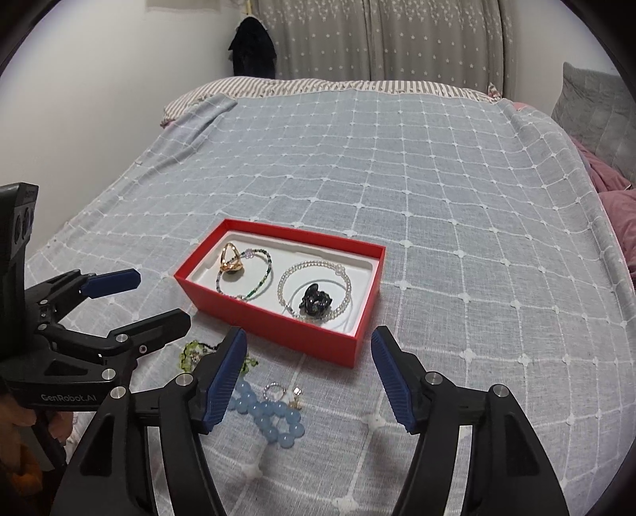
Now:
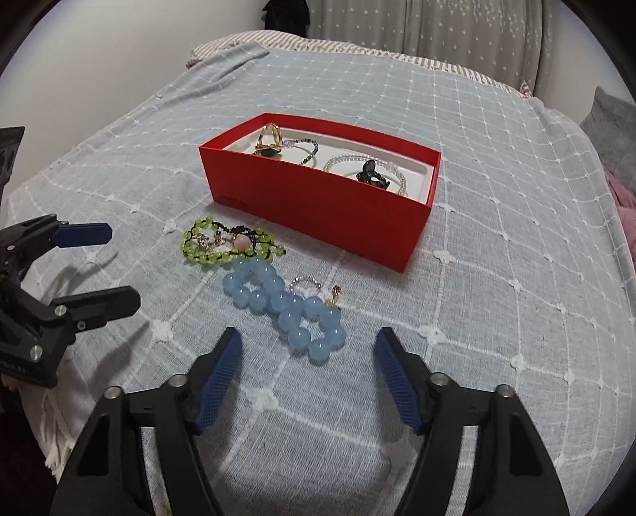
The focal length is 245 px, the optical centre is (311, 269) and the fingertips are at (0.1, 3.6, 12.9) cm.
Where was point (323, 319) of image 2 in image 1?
[287, 417]
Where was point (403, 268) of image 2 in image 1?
[352, 365]
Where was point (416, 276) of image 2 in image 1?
[364, 370]
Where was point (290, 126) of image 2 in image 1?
[250, 232]
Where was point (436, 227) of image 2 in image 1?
[389, 313]
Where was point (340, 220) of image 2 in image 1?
[293, 338]
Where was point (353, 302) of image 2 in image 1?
[310, 401]
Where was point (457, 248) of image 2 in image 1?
[408, 333]
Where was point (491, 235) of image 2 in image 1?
[449, 303]
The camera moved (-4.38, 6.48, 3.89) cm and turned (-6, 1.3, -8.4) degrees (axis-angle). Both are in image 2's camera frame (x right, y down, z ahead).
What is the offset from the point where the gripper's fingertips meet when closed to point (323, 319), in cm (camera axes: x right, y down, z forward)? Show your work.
Same point in image 1: (287, 417)
Lens distortion: too large to triangulate
Estimated depth ~ 13.2 cm
Right of the camera = (x - centre x) * depth / focal length = (323 - 311) * 13.2 / 245 = 0.6 cm
Down from the camera = (y - centre y) * depth / focal length = (319 - 269) * 13.2 / 245 = 2.7 cm
From the fingertips = (right, down, depth) - fingertips = (0.6, 2.7, 13.2) - (0.1, 3.6, 12.9) = (0.5, -0.9, 0.3) cm
Would the fingertips close on that exact spot? maybe
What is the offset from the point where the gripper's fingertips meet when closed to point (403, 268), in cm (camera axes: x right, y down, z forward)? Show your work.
Same point in image 1: (352, 365)
Lens distortion: too large to triangulate
Estimated depth ~ 15.6 cm
Right of the camera ~ 6.2 cm
Down from the camera ~ -0.1 cm
From the fingertips = (right, down, depth) - fingertips = (6.2, -0.1, 15.6) - (0.1, 3.6, 12.9) = (6.1, -3.7, 2.7) cm
Would the fingertips close on that exact spot? no
